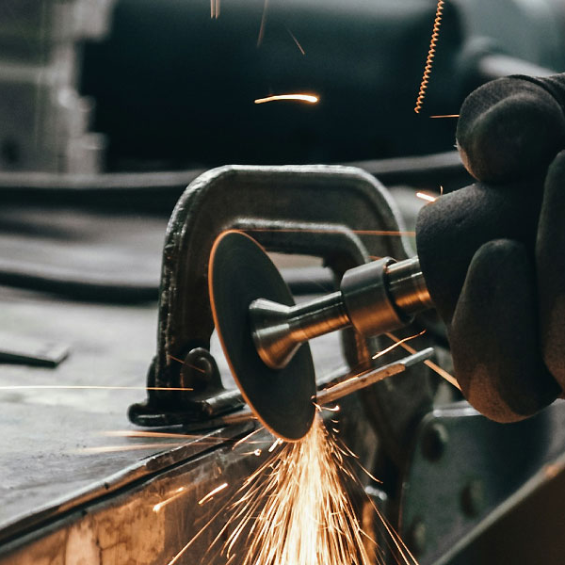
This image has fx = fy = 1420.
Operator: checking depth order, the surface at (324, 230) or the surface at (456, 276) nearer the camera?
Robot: surface at (456, 276)
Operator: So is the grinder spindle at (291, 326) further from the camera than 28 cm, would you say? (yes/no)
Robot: Yes.
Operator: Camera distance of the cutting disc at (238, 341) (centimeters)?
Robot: 47.7
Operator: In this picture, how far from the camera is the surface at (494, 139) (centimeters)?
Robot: 43.9
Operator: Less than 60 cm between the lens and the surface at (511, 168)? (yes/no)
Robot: Yes.
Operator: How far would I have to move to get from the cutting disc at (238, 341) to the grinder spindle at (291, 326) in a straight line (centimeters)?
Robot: 1.9
